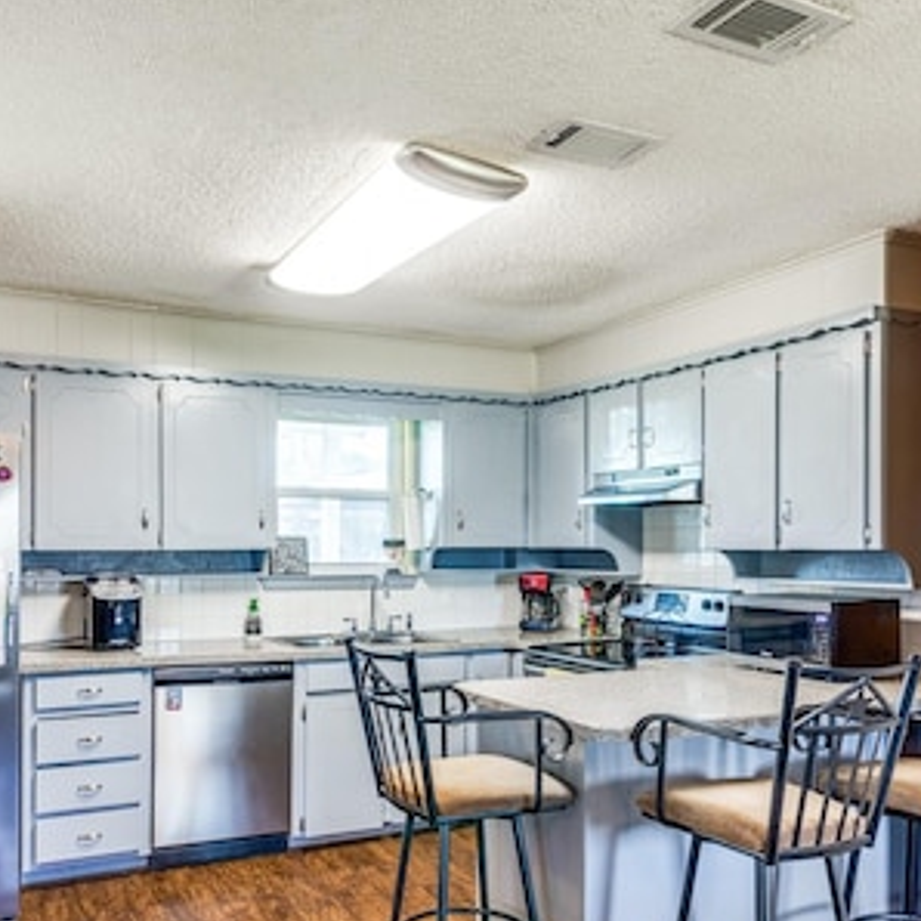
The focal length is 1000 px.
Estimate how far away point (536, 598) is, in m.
5.258
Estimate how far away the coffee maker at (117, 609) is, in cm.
426.2
